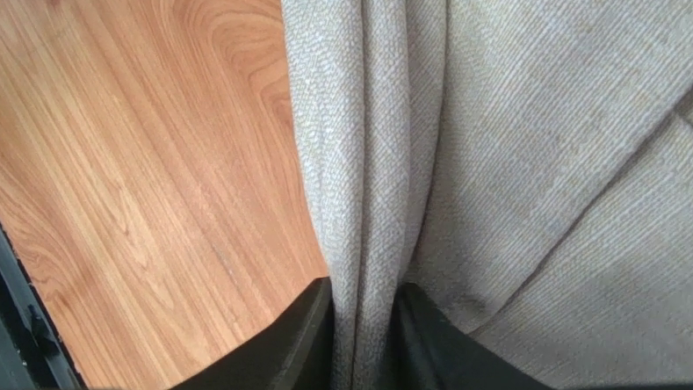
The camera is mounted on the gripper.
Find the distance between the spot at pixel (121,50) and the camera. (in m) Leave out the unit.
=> 0.210
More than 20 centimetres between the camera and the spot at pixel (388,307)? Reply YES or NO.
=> NO
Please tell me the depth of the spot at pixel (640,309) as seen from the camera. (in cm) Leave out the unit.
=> 11.4
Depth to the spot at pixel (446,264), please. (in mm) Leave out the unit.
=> 135
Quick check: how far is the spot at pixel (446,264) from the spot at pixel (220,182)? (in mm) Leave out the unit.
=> 89
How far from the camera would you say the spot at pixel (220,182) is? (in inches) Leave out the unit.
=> 7.5
